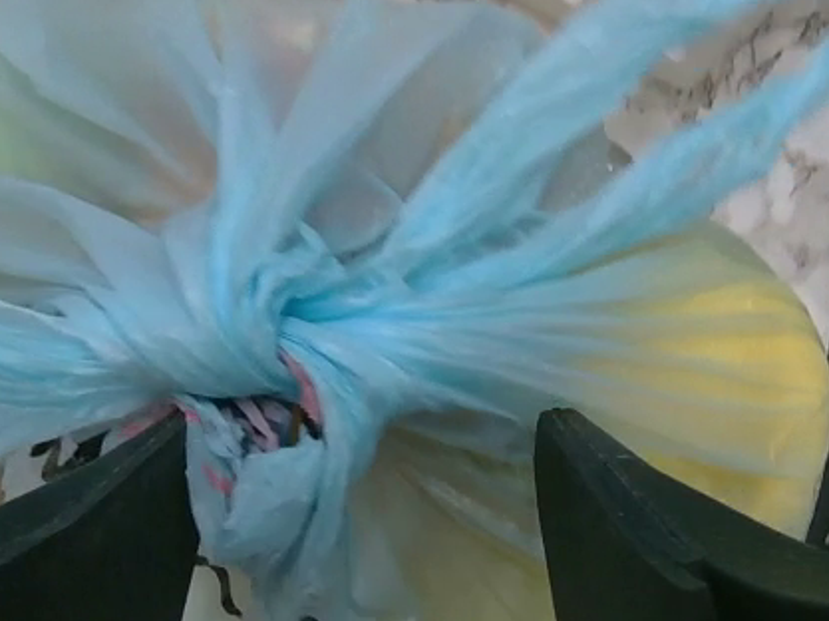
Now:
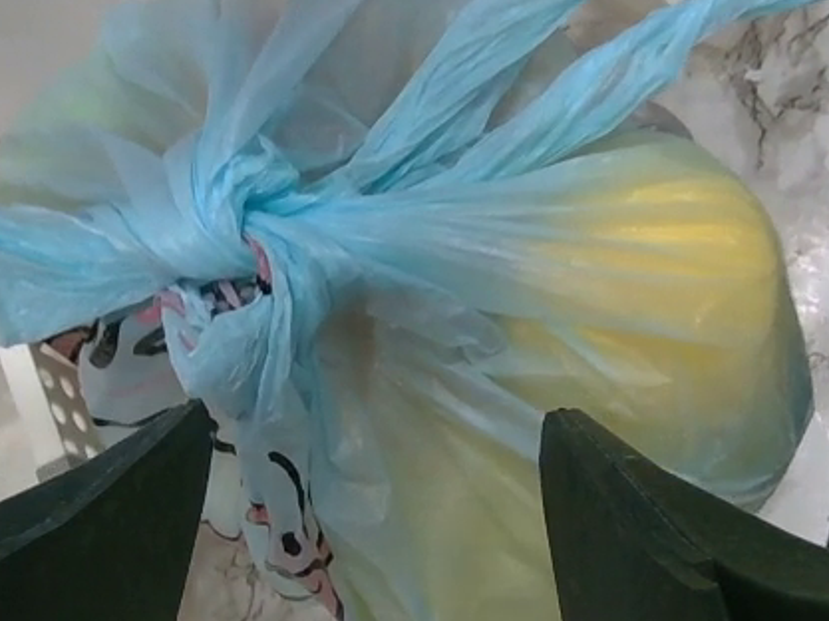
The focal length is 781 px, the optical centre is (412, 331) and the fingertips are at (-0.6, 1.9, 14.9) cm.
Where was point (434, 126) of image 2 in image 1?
[484, 206]
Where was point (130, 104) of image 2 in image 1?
[74, 145]
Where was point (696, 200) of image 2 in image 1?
[756, 309]
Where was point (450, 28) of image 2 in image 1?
[506, 90]
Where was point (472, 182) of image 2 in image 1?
[531, 281]
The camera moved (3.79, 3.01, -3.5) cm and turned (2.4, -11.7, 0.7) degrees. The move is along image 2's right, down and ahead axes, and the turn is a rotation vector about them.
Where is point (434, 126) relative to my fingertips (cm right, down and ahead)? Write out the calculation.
In image 1: (484, 206)
Lens distortion: small
Without the rotation = (484, 206) rotated by (-2.4, 11.7, -0.7) degrees = (648, 233)
Disparity in x = 648 - 434 = 214 px
Pixels from centre = 648 - 412 = 236 px
Depth = (focal length * move right - pixels from centre * move ahead) / disparity = (781 * 3.79 - 236 * (-3.5)) / 214 = (2959.99 - (-826)) / 214 = 3785.99 / 214 = 17.7 cm
Right of the camera = (x - centre x) * depth / focal length = (434 - 412) * 17.7 / 781 = 0.5 cm
Down from the camera = (y - centre y) * depth / focal length = (126 - 331) * 17.7 / 781 = -4.6 cm
From the fingertips = (right, down, depth) - fingertips = (0.5, -4.6, 17.7) - (-0.6, 1.9, 14.9) = (1.1, -6.5, 2.8) cm
Between the fingers? no
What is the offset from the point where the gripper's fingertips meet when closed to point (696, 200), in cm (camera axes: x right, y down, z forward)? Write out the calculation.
In image 1: (756, 309)
Lens distortion: small
Without the rotation = (756, 309) rotated by (-2.4, 11.7, -0.7) degrees = (968, 335)
Disparity in x = 968 - 696 = 272 px
Pixels from centre = 968 - 412 = 556 px
Depth = (focal length * move right - pixels from centre * move ahead) / disparity = (781 * 3.79 - 556 * (-3.5)) / 272 = (2959.99 - (-1946)) / 272 = 4905.99 / 272 = 18.0 cm
Right of the camera = (x - centre x) * depth / focal length = (696 - 412) * 18.0 / 781 = 6.5 cm
Down from the camera = (y - centre y) * depth / focal length = (200 - 331) * 18.0 / 781 = -3.0 cm
From the fingertips = (right, down, depth) - fingertips = (6.5, -3.0, 18.0) - (-0.6, 1.9, 14.9) = (7.1, -4.9, 3.1) cm
Between the fingers? no
